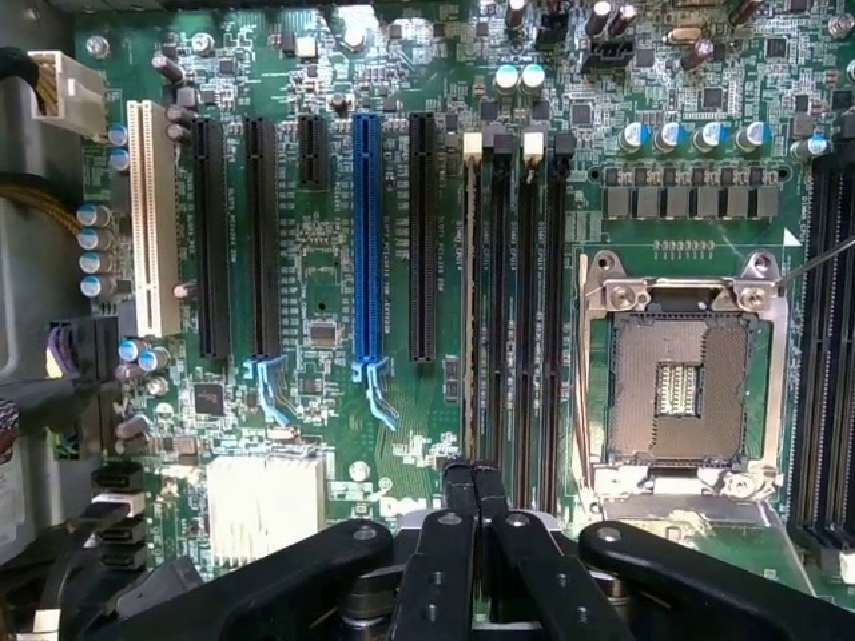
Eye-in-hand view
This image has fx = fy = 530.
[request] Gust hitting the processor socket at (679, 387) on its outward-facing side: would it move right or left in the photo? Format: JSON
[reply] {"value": "left"}
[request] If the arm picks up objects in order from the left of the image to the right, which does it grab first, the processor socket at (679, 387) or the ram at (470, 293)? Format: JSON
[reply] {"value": "the ram"}
